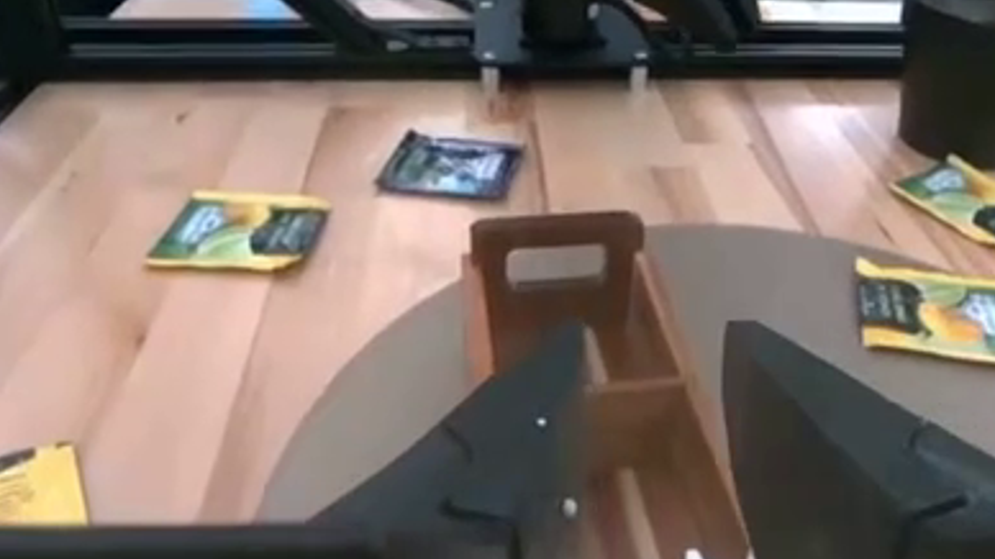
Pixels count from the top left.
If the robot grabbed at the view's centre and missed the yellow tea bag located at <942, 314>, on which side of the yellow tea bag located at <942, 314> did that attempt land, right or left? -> left
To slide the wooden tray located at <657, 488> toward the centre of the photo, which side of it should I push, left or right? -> right
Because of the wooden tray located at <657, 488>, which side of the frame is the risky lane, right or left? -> right
